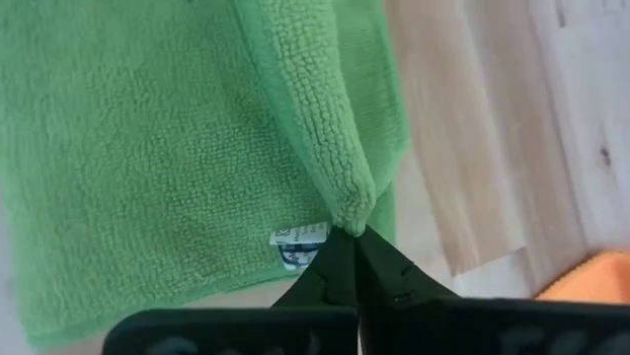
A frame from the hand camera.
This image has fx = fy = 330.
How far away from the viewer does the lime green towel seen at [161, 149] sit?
0.129 metres
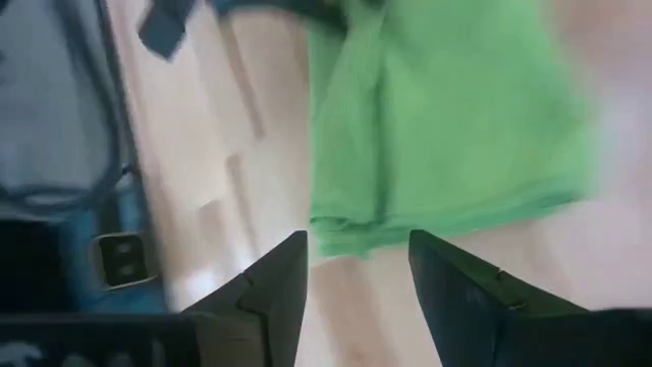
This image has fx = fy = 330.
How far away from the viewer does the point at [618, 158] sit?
0.148 metres
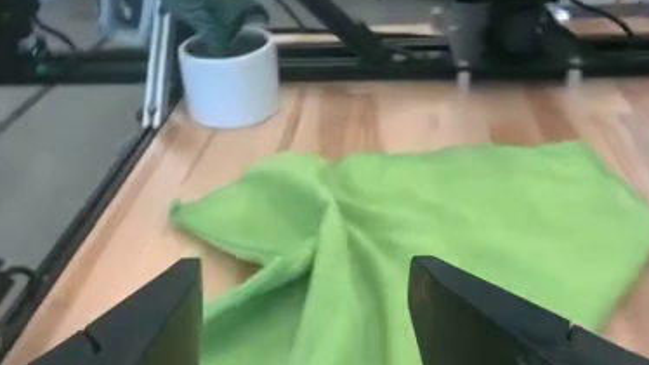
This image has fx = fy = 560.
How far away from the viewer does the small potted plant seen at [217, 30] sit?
0.527 metres
